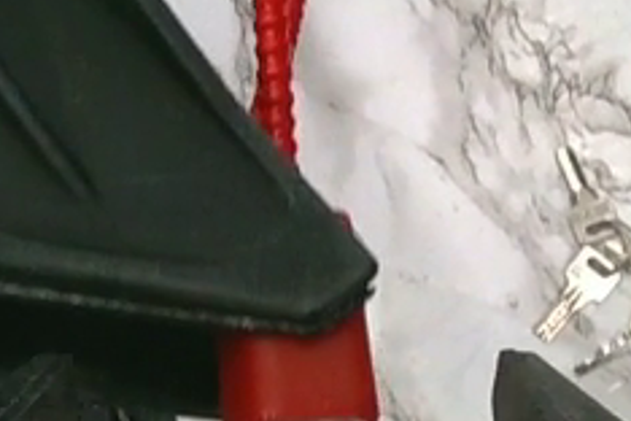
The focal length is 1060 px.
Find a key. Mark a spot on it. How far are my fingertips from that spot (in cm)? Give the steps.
Where the fingertips would meet: pixel (284, 378), depth ≈ 14.9 cm
Key: pixel (594, 273), depth ≈ 41.7 cm
Ahead = object depth − fingertip depth = 41.7 − 14.9 = 26.8 cm
Right of the fingertips ≈ 11.1 cm
Down from the fingertips ≈ -0.5 cm
Distance = √(ahead² + right² + down²) = √(26.8² + 11.1² + (-0.5)²) = 29.0 cm
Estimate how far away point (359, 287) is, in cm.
13.5
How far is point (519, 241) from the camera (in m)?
0.43
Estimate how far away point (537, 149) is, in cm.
43.2
